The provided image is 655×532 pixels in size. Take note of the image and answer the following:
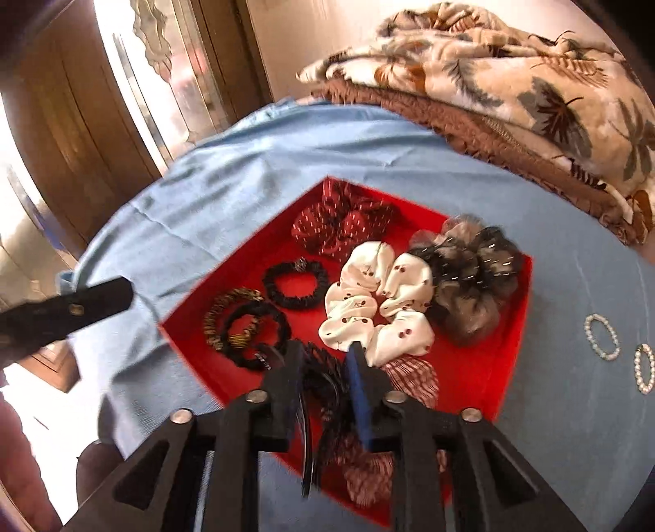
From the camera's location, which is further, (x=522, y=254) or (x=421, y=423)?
(x=522, y=254)

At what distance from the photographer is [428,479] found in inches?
1.67

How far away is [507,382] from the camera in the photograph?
0.381 feet

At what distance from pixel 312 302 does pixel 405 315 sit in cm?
7.8

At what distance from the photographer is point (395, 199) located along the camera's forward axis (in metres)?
0.23

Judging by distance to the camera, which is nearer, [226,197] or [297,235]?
[297,235]

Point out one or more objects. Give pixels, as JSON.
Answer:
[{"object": "dark pleated scrunchie", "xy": [324, 377]}]

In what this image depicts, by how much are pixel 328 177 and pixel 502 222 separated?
217 mm

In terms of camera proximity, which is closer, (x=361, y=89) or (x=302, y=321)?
(x=302, y=321)

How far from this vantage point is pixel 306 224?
22.9cm

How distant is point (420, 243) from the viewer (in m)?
0.20

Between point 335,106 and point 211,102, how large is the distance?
641 mm

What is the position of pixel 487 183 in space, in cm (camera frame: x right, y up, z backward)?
(24.0, 14.5, -29.0)

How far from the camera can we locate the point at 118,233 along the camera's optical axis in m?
0.35

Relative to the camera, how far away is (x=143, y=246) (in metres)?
0.30

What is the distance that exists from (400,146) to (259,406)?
431 millimetres

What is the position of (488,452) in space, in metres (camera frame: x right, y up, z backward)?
(0.048, -0.050, -0.049)

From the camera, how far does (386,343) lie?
14.5cm
